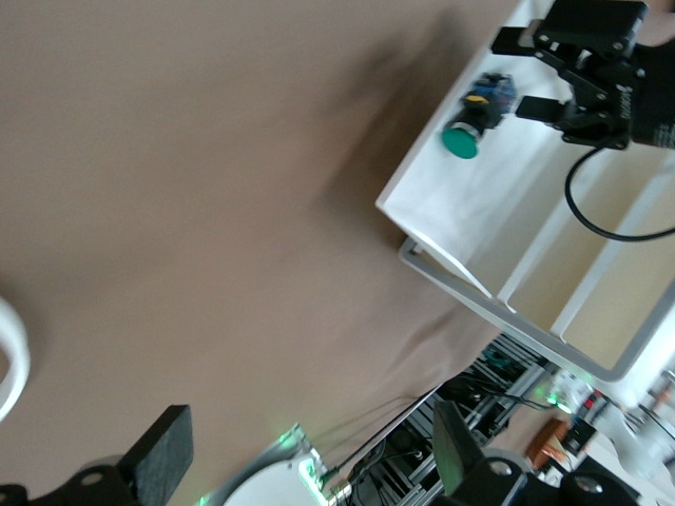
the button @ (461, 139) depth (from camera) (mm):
383
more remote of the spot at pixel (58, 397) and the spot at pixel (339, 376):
spot at pixel (339, 376)
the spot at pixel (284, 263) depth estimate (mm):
447
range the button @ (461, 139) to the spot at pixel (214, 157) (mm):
225
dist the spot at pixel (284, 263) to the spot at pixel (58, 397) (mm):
239
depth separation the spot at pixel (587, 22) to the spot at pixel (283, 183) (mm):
109
